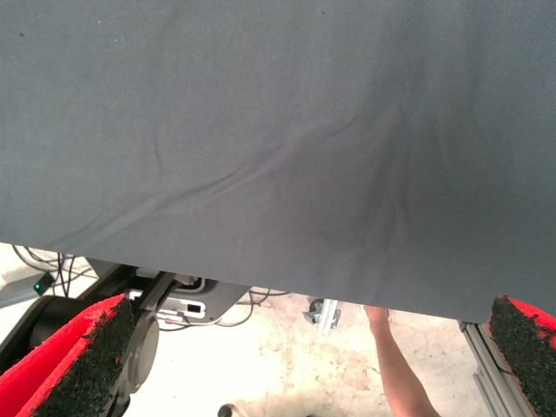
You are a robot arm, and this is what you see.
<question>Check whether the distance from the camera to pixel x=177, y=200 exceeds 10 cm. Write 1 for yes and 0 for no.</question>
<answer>1</answer>
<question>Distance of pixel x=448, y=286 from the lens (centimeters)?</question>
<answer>The depth is 27.8 cm.</answer>
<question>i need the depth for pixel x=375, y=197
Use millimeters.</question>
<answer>Somewhere near 248 mm.</answer>
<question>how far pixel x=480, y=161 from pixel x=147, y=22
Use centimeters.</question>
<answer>Close to 21.3 cm.</answer>
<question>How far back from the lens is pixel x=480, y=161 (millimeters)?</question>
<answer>Around 234 mm.</answer>
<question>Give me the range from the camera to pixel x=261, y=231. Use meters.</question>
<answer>The camera is 0.263 m from pixel x=261, y=231.</answer>
